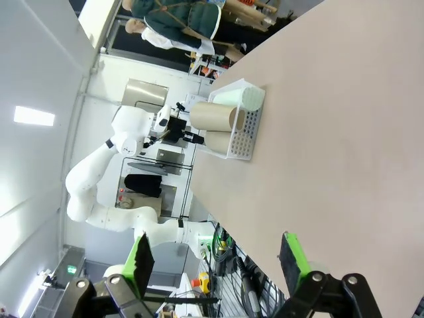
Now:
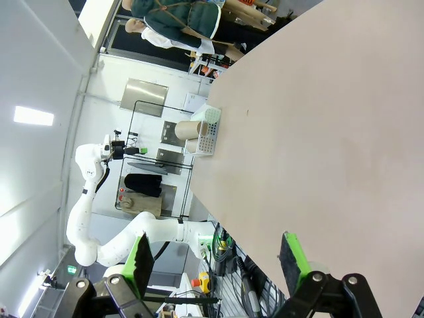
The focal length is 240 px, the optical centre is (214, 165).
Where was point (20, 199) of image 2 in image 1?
[20, 199]
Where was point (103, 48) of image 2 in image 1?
[103, 49]
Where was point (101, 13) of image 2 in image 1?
[101, 13]
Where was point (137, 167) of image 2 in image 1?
[137, 168]
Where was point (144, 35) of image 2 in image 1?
[145, 35]
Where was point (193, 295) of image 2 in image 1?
[193, 295]
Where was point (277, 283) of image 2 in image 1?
[277, 283]
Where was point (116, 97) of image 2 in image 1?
[116, 97]
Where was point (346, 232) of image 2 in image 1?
[346, 232]
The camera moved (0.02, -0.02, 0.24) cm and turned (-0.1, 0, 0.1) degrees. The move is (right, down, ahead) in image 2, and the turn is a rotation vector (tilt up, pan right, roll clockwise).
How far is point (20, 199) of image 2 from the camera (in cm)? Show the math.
Same point in image 1: (20, 199)
Lens distortion: too large to triangulate
Estimated depth ≈ 202.8 cm
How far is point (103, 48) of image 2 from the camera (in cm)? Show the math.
Same point in image 1: (103, 49)
Lens distortion: too large to triangulate
Estimated depth ≈ 361.1 cm
